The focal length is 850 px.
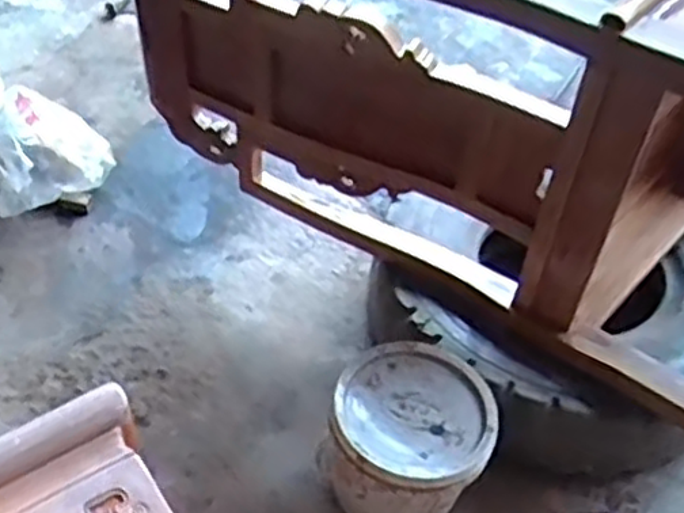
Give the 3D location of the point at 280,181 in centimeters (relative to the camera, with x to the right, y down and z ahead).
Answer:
(-8.8, -10.3, 119.1)

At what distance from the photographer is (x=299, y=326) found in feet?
4.179

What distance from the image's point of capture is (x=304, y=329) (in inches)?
49.98

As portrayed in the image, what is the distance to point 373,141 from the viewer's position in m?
1.059

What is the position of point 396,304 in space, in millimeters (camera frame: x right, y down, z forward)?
(68, 65, 1136)

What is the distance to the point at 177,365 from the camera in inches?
47.40

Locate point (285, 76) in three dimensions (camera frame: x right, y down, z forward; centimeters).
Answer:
(-7.3, -22.0, 106.8)

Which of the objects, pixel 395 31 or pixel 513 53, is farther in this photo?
pixel 395 31

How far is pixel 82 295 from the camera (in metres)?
1.263

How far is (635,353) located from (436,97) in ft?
1.254

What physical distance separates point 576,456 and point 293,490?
35.5 cm

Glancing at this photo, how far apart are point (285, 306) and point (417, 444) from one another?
385 millimetres

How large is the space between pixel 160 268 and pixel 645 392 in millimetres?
707

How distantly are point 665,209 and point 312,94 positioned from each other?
50.5 cm

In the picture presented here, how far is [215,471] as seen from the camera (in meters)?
1.080

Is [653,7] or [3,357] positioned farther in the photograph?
[3,357]

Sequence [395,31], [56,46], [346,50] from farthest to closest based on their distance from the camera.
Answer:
[395,31] > [56,46] > [346,50]

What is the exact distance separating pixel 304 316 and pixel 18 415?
0.443m

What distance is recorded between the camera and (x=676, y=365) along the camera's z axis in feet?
3.504

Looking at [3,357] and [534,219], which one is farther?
[3,357]

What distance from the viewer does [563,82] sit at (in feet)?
5.514

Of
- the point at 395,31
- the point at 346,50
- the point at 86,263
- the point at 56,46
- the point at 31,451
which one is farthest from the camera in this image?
the point at 395,31

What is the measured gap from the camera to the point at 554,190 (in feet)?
3.239
